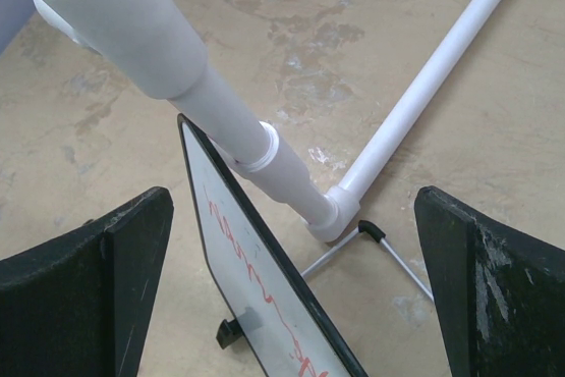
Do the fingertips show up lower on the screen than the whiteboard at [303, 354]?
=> no
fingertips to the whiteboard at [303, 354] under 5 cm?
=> no
